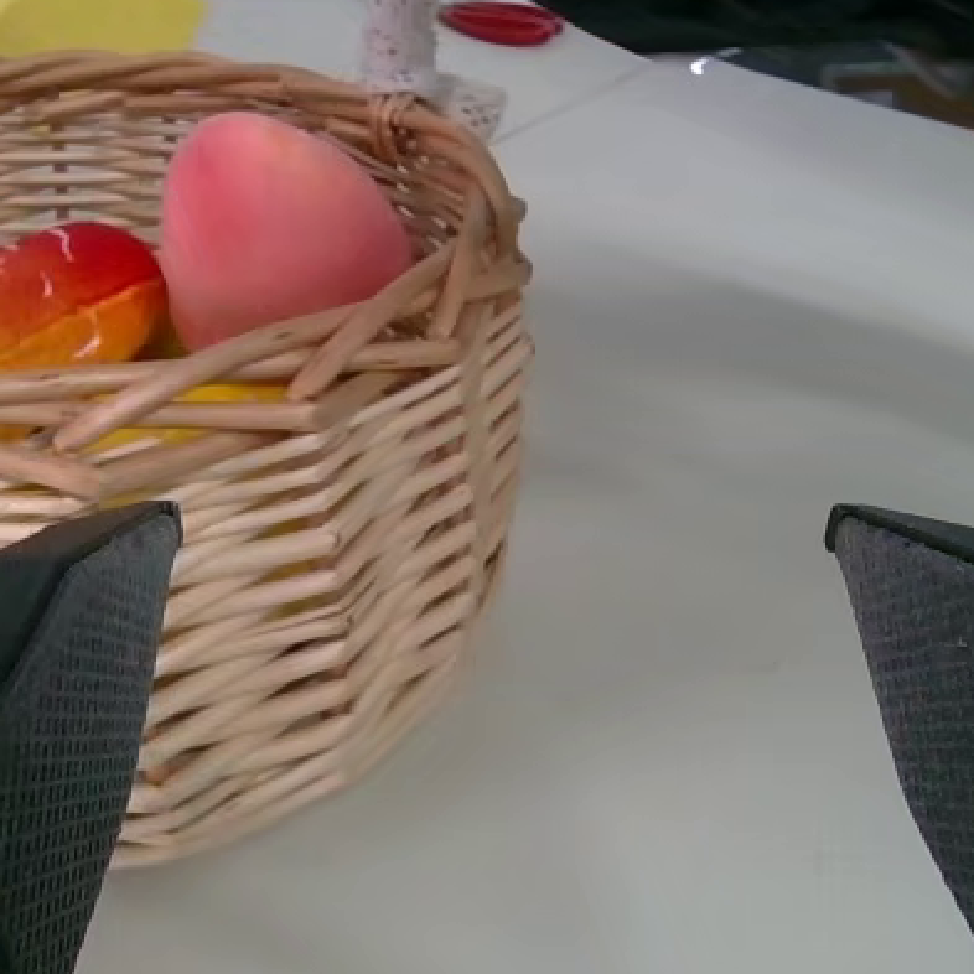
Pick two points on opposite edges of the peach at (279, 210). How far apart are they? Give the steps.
Real size ~ 5.1 cm
Edge pixels: (162, 245), (373, 183)
Apparent size = sqrt((373 - 162)**2 + (245 - 183)**2) = 220 px
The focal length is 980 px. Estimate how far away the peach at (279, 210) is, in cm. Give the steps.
Depth = focal length * real size / apparent size = 980 * 5.1 / 220 = 22.7 cm
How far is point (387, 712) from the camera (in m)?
0.21
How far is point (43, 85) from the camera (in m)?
0.26
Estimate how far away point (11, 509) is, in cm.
13.6
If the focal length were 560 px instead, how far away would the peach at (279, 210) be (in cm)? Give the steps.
Depth = focal length * real size / apparent size = 560 * 5.1 / 220 = 13.0 cm
